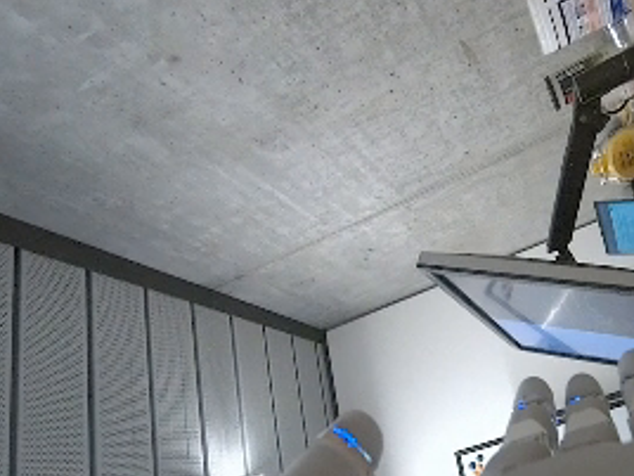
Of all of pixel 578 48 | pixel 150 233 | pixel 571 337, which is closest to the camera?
pixel 571 337

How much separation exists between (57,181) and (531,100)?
1297 millimetres

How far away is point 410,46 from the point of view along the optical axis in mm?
1312

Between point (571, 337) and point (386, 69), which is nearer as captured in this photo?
point (571, 337)

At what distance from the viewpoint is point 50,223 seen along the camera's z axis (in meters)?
1.77

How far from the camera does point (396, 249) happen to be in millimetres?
2192

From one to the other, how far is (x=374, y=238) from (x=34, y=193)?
1044 mm

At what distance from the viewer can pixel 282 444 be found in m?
2.27

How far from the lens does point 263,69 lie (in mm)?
1338

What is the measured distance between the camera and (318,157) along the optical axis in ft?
5.36

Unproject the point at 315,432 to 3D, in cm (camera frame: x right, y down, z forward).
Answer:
(0.6, 84.0, 246.3)

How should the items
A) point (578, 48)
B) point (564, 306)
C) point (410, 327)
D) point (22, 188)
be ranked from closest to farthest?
point (564, 306) < point (578, 48) < point (22, 188) < point (410, 327)

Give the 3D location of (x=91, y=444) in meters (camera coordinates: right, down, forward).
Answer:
(-0.604, 0.540, 1.625)

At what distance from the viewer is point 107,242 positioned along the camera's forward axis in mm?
1890

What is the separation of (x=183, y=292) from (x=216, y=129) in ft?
2.66

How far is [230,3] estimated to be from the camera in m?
1.19

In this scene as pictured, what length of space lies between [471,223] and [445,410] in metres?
0.86

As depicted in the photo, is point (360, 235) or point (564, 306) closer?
point (564, 306)

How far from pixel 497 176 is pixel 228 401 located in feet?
4.19

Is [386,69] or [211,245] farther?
[211,245]

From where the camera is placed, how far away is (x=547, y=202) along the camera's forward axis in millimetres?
2019

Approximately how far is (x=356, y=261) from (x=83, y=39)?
1221mm

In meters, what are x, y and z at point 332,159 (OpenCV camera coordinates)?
(0.064, -0.208, 1.650)
